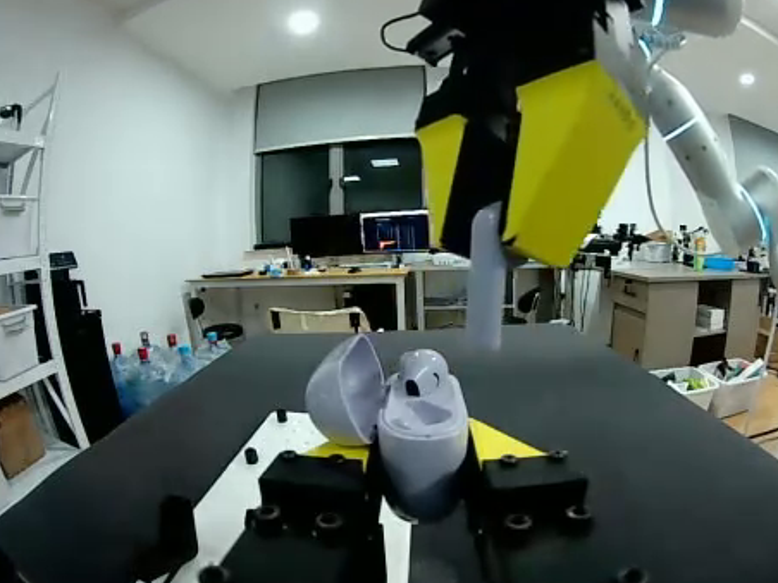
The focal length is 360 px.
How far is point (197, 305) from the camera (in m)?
2.088
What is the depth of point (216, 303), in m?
2.541
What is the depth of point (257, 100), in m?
2.867
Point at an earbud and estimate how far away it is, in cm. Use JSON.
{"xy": [424, 372], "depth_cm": 10.0}
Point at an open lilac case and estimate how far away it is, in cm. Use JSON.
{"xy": [415, 415], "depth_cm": 9.1}
